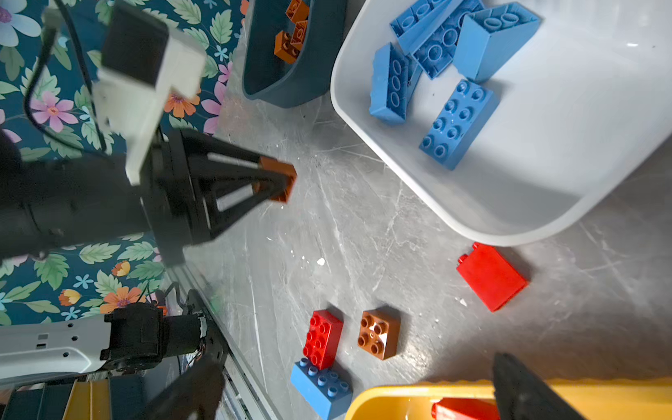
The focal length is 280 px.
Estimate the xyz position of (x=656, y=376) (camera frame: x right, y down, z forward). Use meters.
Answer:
(0.177, 0.087, 0.139)

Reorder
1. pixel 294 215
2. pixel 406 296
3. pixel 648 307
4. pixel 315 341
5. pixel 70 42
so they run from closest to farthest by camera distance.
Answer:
pixel 648 307, pixel 406 296, pixel 315 341, pixel 294 215, pixel 70 42

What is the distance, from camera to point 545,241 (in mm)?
183

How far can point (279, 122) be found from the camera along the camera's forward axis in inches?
18.60

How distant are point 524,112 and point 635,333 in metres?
0.15

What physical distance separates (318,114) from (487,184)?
0.839ft

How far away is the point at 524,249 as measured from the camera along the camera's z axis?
0.631 feet

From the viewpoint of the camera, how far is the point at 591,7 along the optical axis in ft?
0.55

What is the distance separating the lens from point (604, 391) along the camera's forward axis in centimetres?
11.0

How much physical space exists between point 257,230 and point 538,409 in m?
0.44

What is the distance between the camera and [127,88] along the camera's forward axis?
0.16 meters

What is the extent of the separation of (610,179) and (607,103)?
9.0 cm

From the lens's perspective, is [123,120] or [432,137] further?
[432,137]

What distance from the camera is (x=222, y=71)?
0.73m

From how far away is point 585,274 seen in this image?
0.17 meters

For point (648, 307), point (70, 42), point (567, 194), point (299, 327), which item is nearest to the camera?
point (648, 307)

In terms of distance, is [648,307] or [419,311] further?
[419,311]

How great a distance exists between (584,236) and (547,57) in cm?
12.9

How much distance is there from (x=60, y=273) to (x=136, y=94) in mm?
728

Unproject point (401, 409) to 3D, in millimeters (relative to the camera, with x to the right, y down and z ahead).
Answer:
(56, 157, 228)

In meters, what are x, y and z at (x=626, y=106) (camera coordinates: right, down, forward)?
(0.185, -0.062, 0.161)

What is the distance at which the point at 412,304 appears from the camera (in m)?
0.25

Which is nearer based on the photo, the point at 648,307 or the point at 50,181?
the point at 648,307
